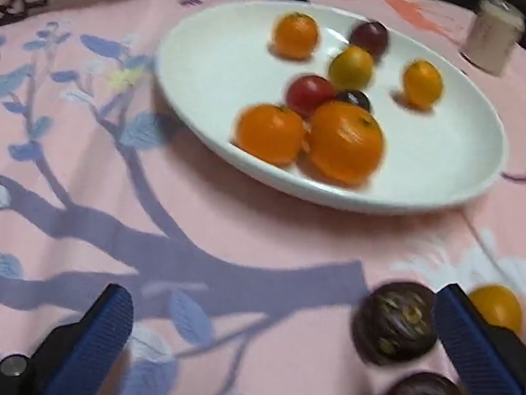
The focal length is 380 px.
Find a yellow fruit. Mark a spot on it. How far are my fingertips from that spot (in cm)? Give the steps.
Where the fingertips would meet: at (281, 278), depth ≈ 13.1 cm
Yellow fruit: at (352, 68), depth ≈ 27.2 cm
Ahead = object depth - fingertip depth = 27.2 - 13.1 = 14.1 cm
Right of the fingertips ≈ 5.2 cm
Down from the fingertips ≈ -11.5 cm
Straight-line distance = √(ahead² + right² + down²) = √(14.1² + 5.2² + (-11.5)²) = 18.9 cm
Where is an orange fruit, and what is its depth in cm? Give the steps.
Location: (345, 141)
Opposite edges: (308, 131), (382, 155)
Apparent size = √((382 - 308)² + (155 - 131)²) = 78 px
Actual size ≈ 4.2 cm
Depth = focal length · actual size / apparent size = 380 · 4.2 / 78 = 20.5 cm
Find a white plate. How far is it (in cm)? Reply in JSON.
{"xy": [217, 68], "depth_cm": 28.1}
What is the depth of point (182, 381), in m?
0.132
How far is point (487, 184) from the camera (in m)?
0.199
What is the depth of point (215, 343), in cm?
14.7
